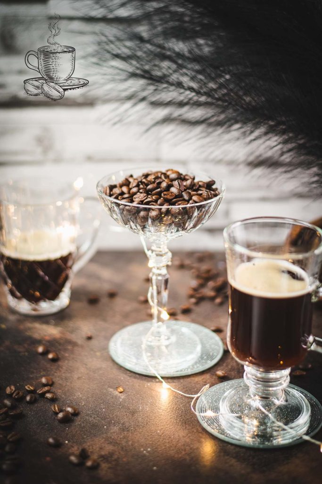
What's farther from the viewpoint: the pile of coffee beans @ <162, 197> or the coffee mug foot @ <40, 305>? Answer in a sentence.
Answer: Of the pile of coffee beans @ <162, 197> and the coffee mug foot @ <40, 305>, the camera is farther from the coffee mug foot.
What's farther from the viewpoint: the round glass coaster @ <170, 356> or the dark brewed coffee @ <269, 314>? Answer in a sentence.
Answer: Of the round glass coaster @ <170, 356> and the dark brewed coffee @ <269, 314>, the camera is farther from the round glass coaster.
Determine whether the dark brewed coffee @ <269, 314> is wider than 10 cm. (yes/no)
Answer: no
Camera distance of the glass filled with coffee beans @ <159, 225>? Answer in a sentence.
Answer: The glass filled with coffee beans @ <159, 225> appears at a camera distance of 65.1 cm.
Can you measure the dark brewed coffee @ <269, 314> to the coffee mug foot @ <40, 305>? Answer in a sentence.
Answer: The dark brewed coffee @ <269, 314> and the coffee mug foot @ <40, 305> are 26.1 cm apart.
